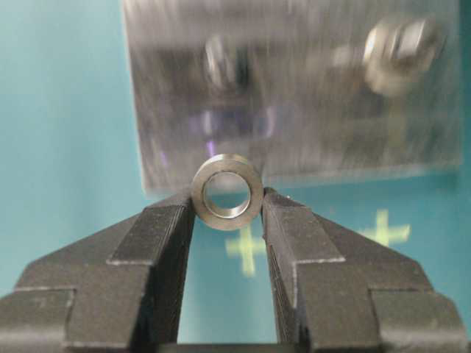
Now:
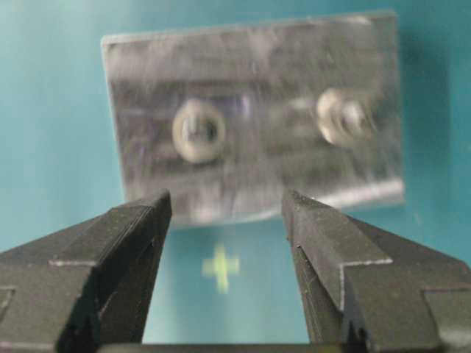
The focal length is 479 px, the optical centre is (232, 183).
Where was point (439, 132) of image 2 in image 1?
out of view
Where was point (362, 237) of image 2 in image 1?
on the gripper
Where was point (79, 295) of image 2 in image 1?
on the gripper
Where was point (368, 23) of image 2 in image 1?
out of view
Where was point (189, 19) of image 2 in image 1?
out of view
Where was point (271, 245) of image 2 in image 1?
hidden
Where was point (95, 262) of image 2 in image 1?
on the gripper
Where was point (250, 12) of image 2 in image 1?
out of view
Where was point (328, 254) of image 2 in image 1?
on the gripper
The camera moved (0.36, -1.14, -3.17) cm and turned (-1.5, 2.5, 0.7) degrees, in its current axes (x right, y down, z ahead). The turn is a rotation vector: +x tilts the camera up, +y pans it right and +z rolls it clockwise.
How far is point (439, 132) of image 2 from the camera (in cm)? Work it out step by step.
In image 1: out of view, so can't triangulate
Estimated depth ≈ 28.4 cm
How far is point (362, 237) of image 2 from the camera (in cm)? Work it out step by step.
In image 1: it moves with the camera, so can't triangulate
Estimated depth ≈ 10.3 cm
